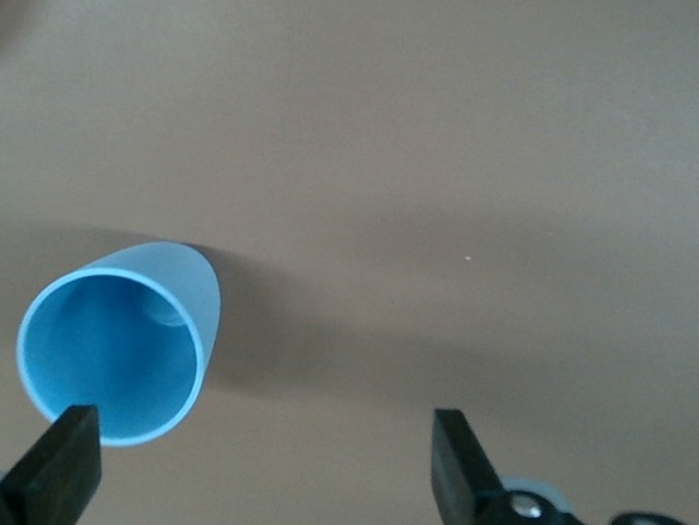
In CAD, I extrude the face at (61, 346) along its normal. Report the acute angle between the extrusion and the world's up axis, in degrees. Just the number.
84
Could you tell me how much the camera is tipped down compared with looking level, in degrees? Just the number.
75
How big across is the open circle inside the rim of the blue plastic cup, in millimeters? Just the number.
73
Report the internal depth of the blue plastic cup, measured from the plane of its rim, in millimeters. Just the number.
103
